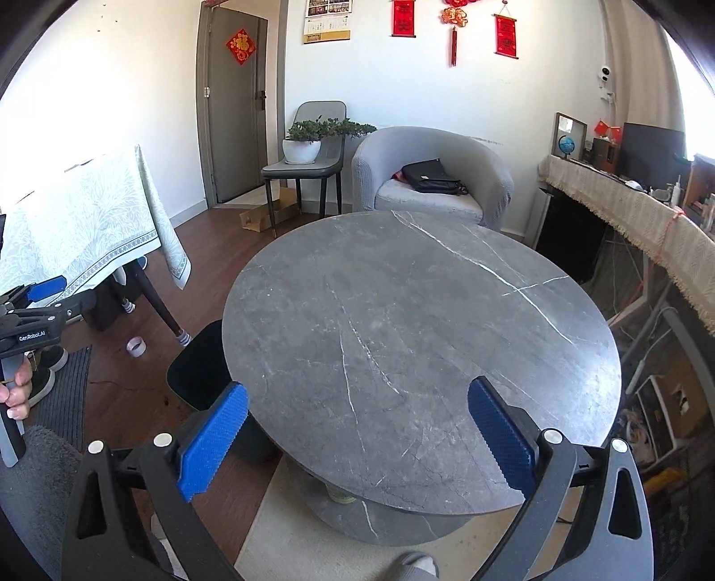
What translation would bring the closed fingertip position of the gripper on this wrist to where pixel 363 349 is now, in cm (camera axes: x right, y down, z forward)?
(0.5, 0.4, 9.7)

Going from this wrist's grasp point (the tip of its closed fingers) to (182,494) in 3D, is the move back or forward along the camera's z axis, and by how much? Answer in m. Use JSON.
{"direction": "back", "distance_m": 0.085}

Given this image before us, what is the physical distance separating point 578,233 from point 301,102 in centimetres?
192.1

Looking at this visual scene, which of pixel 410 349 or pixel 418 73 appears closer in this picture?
pixel 410 349

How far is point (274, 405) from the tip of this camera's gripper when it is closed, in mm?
87

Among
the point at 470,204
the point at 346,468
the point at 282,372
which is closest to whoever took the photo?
the point at 346,468

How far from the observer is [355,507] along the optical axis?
1.316 feet

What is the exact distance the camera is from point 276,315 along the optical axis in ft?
0.841

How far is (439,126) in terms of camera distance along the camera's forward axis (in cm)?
135.4

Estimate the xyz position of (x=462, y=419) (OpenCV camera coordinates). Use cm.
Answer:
(7.5, 8.4, 17.2)

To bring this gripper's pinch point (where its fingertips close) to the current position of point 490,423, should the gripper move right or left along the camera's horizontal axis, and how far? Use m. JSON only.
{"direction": "right", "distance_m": 0.048}

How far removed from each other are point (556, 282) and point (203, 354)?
27.51 inches

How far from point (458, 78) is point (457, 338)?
168.9 cm

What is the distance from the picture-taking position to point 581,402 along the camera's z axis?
17.0 centimetres

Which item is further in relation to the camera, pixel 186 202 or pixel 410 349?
pixel 186 202

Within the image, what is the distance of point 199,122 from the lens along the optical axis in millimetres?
1671

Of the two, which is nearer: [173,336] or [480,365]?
[480,365]

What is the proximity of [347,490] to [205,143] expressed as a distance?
8.493 ft

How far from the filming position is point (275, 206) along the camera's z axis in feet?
6.135

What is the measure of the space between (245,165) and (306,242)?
258.0 centimetres

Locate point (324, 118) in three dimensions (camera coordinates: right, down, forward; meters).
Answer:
(-0.195, -1.106, 1.388)

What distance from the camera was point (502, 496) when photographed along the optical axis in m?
0.122

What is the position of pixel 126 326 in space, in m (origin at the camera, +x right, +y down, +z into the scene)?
(-1.054, 0.117, 0.923)

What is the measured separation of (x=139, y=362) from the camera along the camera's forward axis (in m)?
0.785

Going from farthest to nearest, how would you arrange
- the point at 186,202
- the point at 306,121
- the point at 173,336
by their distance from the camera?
the point at 186,202 > the point at 306,121 > the point at 173,336

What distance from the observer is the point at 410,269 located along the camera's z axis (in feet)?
1.085
